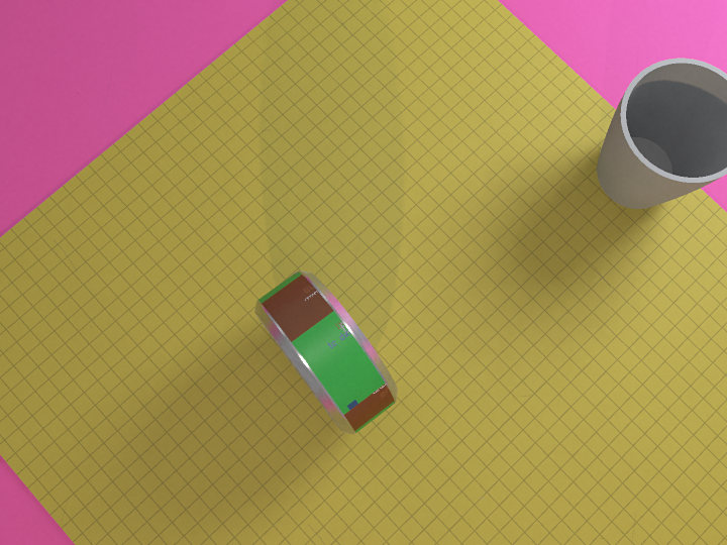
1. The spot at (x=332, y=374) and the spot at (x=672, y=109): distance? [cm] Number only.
25.1
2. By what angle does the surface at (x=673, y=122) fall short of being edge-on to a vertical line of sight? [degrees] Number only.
9
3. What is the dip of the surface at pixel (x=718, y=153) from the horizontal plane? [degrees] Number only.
83
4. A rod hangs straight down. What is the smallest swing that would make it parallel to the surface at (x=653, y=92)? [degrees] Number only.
7
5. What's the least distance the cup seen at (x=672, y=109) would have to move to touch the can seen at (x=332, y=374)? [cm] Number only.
16.5
